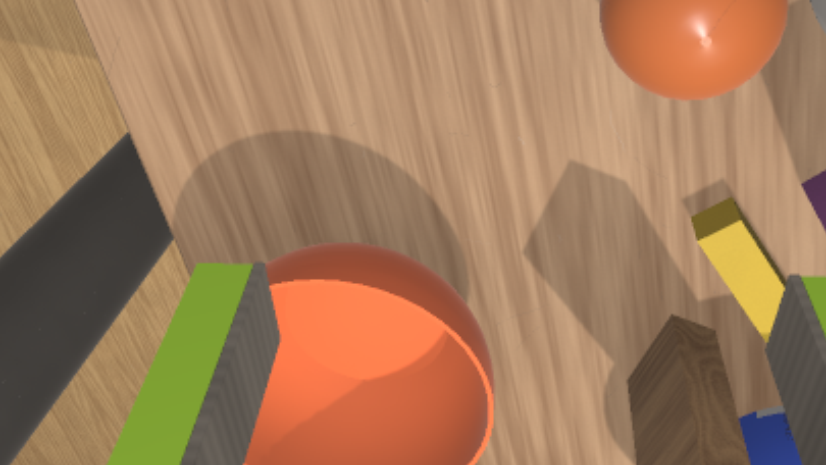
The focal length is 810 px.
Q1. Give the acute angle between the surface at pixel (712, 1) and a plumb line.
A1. 67 deg

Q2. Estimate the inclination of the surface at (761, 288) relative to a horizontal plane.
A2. 0 deg

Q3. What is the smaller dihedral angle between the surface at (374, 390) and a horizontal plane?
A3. 43 deg

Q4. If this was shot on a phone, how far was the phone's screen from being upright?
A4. 55 deg

